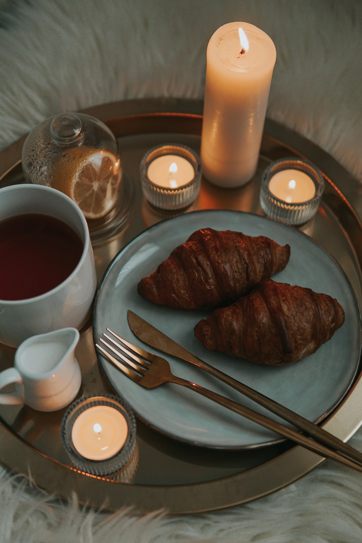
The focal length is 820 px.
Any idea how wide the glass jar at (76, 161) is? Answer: Approximately 9.0 cm
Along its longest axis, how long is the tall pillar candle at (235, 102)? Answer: Approximately 13.5 cm
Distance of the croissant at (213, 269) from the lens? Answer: Approximately 64.5 cm
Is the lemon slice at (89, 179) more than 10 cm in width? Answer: Nope
